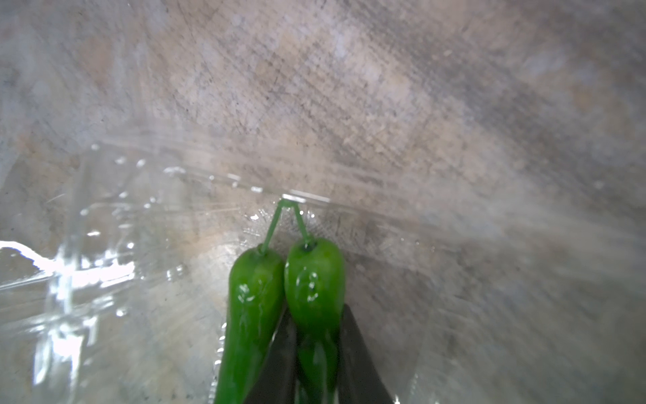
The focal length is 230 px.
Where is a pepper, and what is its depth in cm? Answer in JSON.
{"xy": [315, 265], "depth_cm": 7.8}
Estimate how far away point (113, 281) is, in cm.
12.1
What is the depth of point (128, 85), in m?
0.117
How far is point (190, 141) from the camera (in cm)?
11.1
